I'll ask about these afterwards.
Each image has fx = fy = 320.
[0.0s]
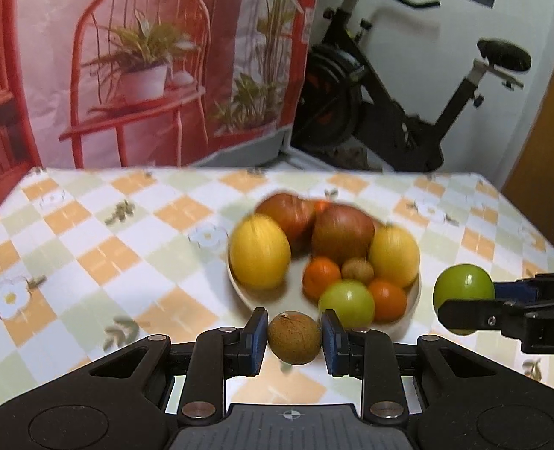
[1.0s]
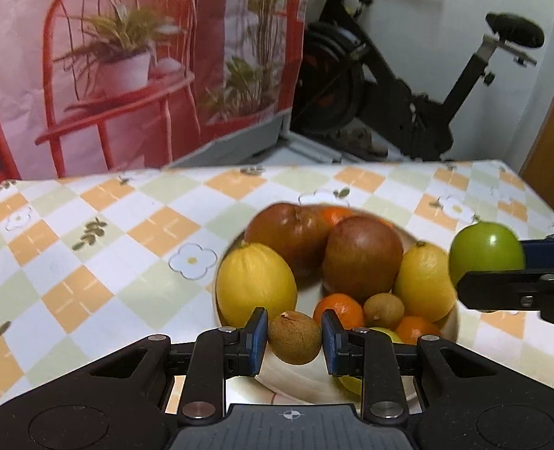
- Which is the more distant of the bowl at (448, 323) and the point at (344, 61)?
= point at (344, 61)
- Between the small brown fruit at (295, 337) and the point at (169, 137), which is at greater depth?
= point at (169, 137)
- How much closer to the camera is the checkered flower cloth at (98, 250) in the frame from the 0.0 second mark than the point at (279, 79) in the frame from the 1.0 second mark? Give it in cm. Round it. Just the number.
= 79
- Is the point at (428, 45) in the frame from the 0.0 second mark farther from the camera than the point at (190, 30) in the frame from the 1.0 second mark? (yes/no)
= Yes.
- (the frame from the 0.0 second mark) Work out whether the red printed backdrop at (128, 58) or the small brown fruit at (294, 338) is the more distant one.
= red printed backdrop
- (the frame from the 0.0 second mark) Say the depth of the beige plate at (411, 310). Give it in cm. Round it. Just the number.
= 27
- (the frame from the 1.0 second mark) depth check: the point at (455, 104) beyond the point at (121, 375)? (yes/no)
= Yes.
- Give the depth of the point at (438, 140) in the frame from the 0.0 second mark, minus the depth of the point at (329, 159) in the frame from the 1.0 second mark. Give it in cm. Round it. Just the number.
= -22
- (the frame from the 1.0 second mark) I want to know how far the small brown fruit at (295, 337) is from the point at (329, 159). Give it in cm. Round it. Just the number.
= 125
